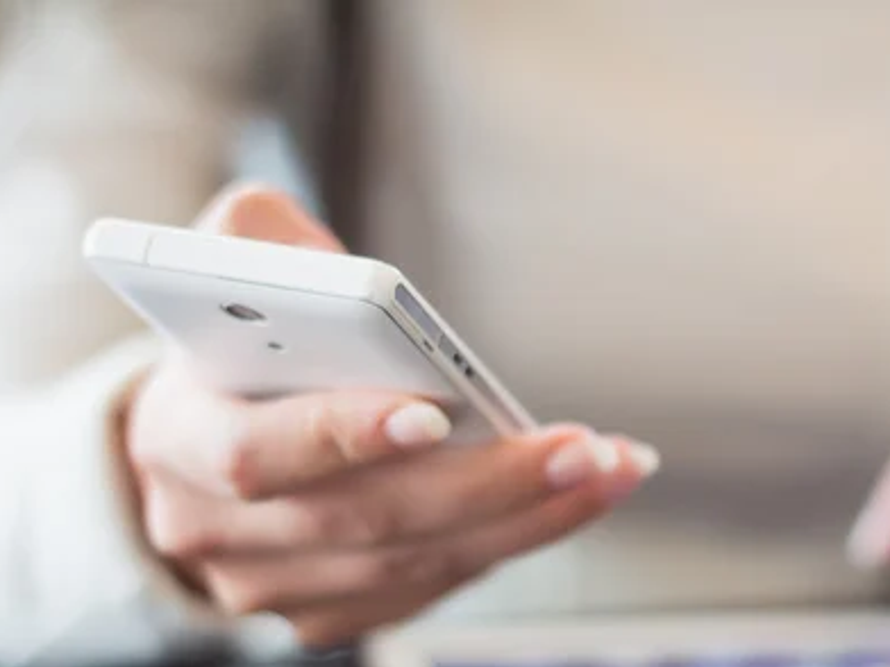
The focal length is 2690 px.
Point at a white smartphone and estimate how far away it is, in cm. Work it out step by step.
Location: (298, 323)
Endpoints: (85, 246), (534, 423)
Apparent span = √((534 - 85)² + (423 - 246)²) = 483 px
Physical span ≈ 10.8 cm
Depth = focal length · physical span / apparent span = 2690 · 10.8 / 483 = 60.1 cm
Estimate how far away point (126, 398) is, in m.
0.716
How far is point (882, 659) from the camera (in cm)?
82.4
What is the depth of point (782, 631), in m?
0.848
